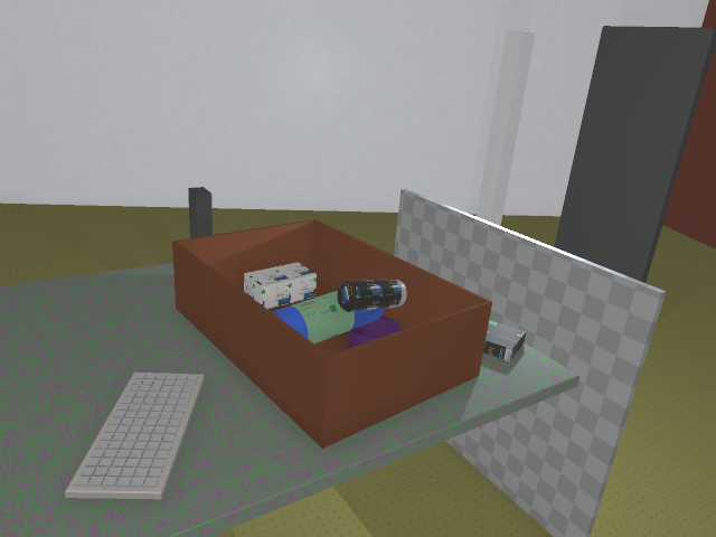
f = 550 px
> For this image, determine the depth of the surface at (245, 374). (in mm) Answer in a sentence.
Along the camera's viewing axis, the surface at (245, 374) is 1080 millimeters out.
> Give me the direct distance from the keyboard at (139, 439) to the surface at (266, 304). (in mm) Answer in a sentence.
As the crow flies, the keyboard at (139, 439) to the surface at (266, 304) is 523 millimeters.
> What's the distance to the jar at (370, 294) from the camera position? (in mm) Answer in a sentence.
The jar at (370, 294) has a depth from the camera of 1075 millimeters.
> Need depth of the box at (280, 284) from the camera. (in mm) Answer in a sentence.
The camera is separated from the box at (280, 284) by 1344 millimeters.
> Estimate the distance that separates the jar at (370, 294) and the box at (280, 284). (in mm) Answer in a sentence.
The direct distance between the jar at (370, 294) and the box at (280, 284) works out to 345 millimeters.
